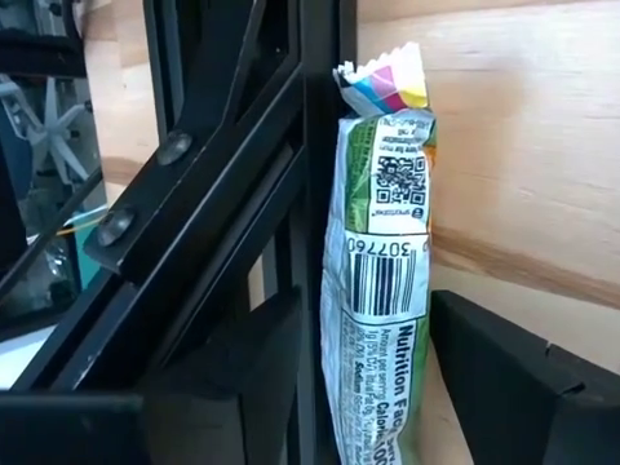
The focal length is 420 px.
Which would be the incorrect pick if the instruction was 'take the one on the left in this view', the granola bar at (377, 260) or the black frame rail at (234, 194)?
The granola bar
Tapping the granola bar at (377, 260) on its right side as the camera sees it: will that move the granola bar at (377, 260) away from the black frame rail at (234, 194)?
No
